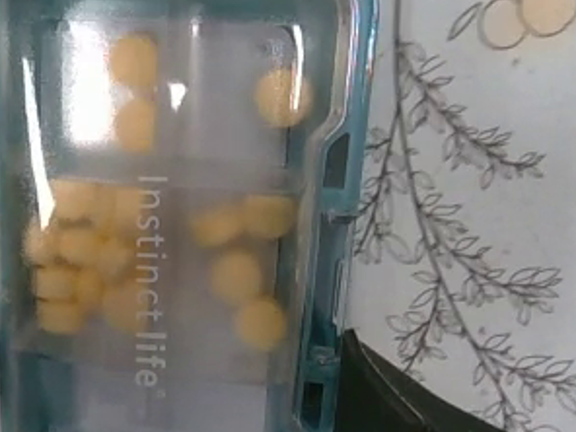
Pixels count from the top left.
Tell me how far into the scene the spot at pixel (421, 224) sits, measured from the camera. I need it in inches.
6
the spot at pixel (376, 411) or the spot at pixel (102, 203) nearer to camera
spot at pixel (376, 411)
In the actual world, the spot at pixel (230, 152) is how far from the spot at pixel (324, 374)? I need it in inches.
2
